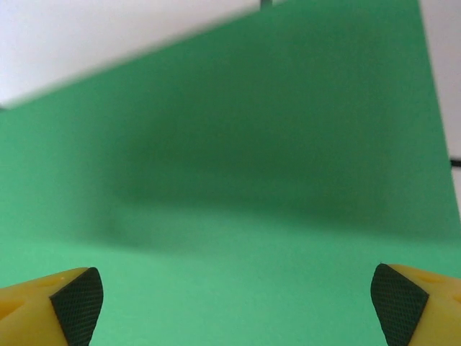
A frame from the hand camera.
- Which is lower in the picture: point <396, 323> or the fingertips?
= Point <396, 323>
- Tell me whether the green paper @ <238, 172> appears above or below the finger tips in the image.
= Above
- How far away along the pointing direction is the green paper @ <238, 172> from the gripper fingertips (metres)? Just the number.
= 0.032
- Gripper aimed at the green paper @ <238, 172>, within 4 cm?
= Yes
